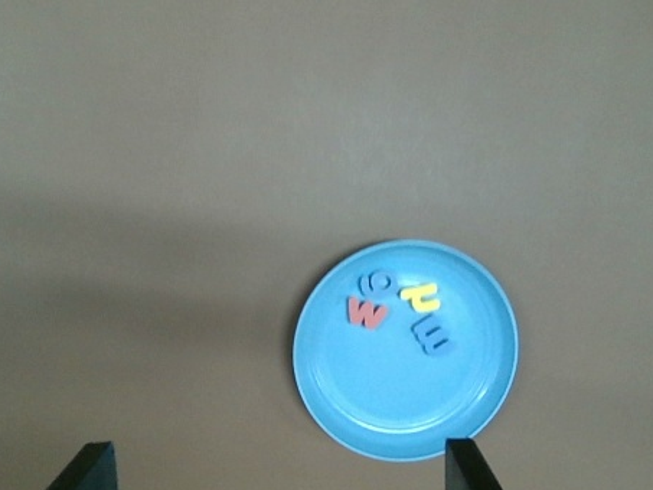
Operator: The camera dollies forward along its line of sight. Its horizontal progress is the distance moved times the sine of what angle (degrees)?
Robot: 7
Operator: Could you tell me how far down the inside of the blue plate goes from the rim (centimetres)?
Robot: 2
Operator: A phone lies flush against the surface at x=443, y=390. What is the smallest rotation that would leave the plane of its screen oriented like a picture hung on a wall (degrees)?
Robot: 86
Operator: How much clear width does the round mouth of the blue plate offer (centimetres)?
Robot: 19
